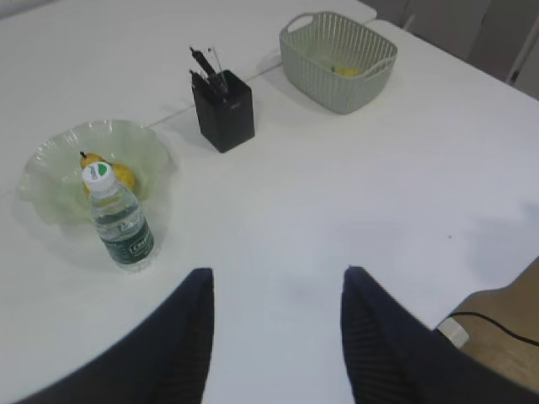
the bottle cap at (98, 174) left or right of hand = left
